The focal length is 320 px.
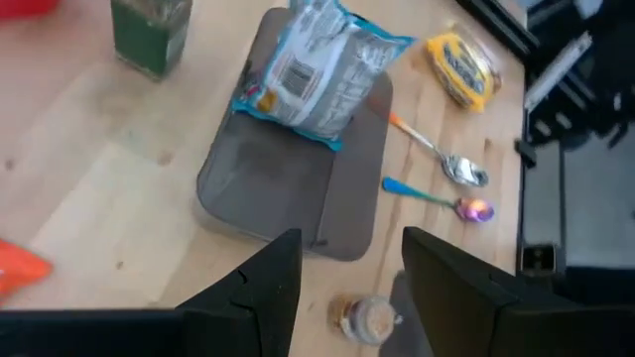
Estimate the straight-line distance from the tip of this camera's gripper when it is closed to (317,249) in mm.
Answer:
210

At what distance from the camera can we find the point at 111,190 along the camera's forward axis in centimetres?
24.5

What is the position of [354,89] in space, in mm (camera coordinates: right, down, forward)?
(31, -84, 291)

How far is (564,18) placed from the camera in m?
0.645

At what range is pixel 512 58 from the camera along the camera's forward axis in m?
0.635

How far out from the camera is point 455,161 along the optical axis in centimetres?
43.9

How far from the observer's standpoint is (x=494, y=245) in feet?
1.479

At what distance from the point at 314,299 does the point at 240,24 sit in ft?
0.969

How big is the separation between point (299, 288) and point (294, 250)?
0.016 meters

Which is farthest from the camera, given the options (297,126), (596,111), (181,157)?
(596,111)

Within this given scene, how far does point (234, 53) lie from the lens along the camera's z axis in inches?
13.07

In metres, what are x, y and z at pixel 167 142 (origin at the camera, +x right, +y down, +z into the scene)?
(-0.131, -0.034, 0.275)

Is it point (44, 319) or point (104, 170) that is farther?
point (104, 170)

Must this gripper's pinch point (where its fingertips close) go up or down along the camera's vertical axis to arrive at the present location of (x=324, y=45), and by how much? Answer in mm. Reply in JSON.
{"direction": "up", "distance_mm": 126}

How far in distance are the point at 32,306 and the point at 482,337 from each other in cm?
26.5

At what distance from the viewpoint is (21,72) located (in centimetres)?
23.8

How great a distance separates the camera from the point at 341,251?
1.077 feet

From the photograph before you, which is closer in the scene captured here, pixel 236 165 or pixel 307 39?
pixel 307 39

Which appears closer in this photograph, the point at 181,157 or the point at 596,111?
the point at 181,157

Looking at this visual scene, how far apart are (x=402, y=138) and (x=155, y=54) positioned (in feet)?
0.963

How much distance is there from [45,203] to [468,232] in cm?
44.9

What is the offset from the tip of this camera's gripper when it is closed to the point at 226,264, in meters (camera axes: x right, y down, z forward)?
(-0.089, 0.051, 0.162)

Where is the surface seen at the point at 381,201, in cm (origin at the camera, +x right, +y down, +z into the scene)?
(7.1, 2.3, 37.3)

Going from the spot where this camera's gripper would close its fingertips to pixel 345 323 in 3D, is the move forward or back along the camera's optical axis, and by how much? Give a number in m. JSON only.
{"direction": "forward", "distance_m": 0.167}

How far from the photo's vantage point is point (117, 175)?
9.84 inches

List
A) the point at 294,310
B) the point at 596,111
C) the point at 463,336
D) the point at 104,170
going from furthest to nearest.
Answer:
the point at 596,111 → the point at 104,170 → the point at 294,310 → the point at 463,336

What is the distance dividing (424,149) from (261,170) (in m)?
0.235
